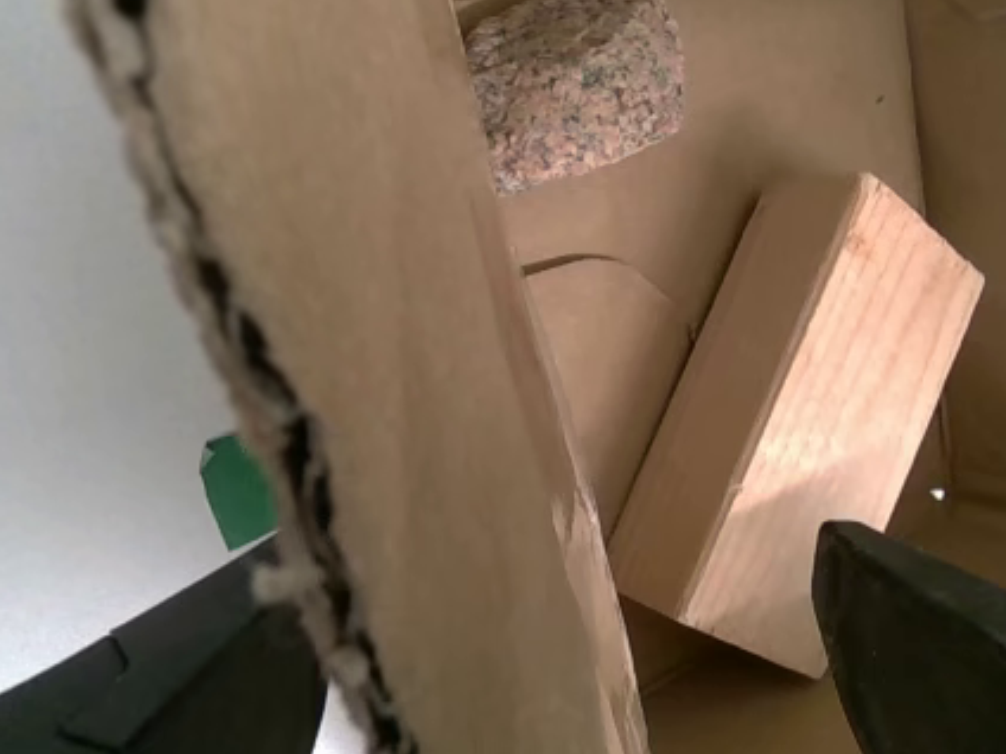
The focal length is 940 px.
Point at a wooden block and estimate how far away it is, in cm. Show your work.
Position in the image: (812, 380)
Edges: (707, 630), (892, 193)
Apparent size = sqrt((892 - 707)^2 + (630 - 193)^2) = 475 px
Actual size ≈ 11.8 cm
Depth = focal length * actual size / apparent size = 940 * 11.8 / 475 = 23.4 cm
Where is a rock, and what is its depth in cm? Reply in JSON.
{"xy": [580, 65], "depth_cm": 20.2}
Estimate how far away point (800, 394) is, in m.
0.227
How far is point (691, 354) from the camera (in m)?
0.252
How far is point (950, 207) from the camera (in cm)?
29.7
